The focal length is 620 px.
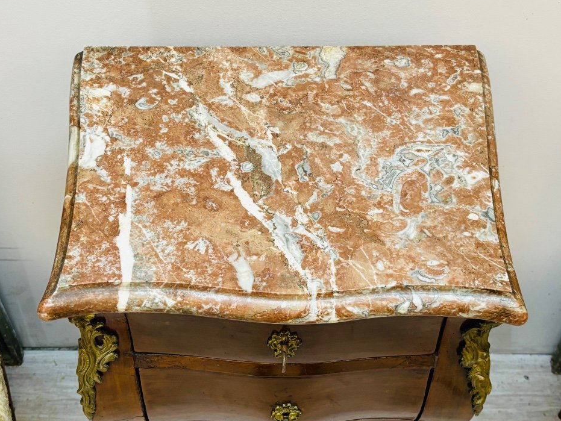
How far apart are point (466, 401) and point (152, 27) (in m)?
0.78

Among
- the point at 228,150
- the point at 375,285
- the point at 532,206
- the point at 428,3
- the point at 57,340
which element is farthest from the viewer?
the point at 57,340

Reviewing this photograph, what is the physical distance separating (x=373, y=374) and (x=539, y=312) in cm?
86

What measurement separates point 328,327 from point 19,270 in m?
0.94

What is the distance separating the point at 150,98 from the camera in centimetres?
87

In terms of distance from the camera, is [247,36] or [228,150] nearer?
[228,150]

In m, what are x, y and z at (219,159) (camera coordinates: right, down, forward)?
(-0.08, -0.07, 0.81)

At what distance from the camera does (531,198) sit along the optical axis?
1.32 metres

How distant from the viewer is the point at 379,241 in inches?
28.6

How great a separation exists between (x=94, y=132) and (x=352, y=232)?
0.37 metres

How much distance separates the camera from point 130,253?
707 mm

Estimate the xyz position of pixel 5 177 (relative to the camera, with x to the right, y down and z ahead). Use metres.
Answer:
(-0.57, -0.07, 1.26)

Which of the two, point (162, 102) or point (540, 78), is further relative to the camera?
point (540, 78)

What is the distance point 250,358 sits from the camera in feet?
2.64

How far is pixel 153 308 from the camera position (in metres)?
0.68

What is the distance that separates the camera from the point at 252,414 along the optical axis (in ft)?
2.98

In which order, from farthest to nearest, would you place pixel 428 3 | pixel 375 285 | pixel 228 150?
pixel 428 3 > pixel 228 150 > pixel 375 285

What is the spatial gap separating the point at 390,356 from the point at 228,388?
0.23 meters

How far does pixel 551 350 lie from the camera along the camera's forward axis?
5.32 feet

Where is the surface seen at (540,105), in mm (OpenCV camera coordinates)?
(487, -198, 1161)

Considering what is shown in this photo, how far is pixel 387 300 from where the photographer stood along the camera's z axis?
0.68 meters

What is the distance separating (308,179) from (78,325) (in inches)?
13.4

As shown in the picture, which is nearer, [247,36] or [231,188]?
[231,188]
